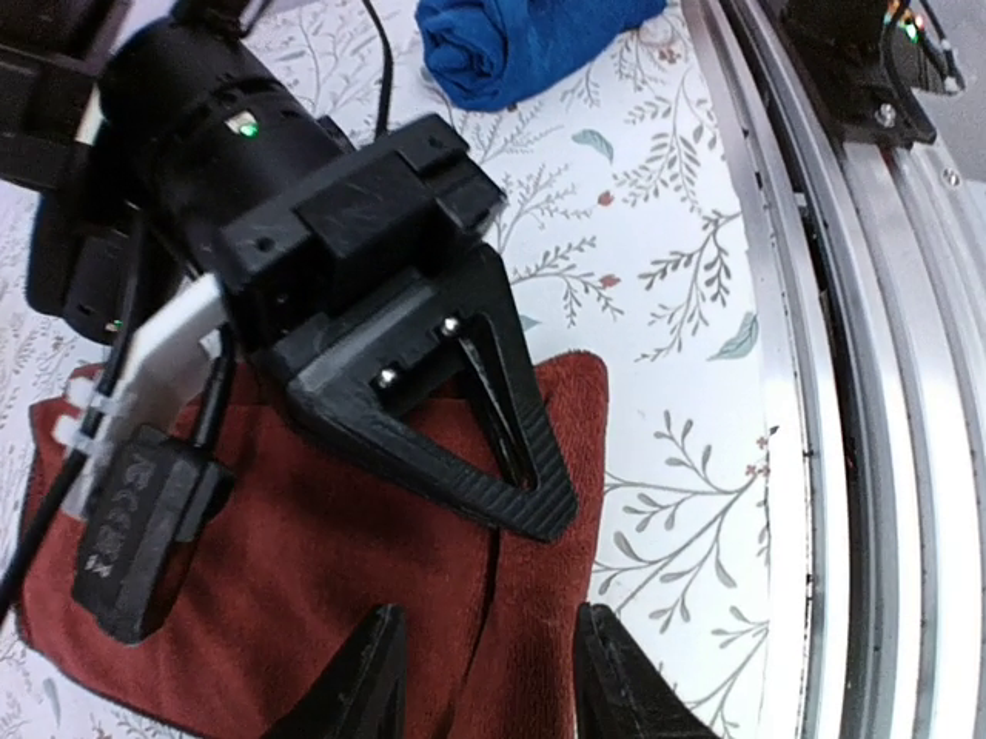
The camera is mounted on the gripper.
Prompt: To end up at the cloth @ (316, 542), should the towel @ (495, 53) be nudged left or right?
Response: Left

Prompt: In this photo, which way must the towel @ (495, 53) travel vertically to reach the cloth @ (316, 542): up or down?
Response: Down

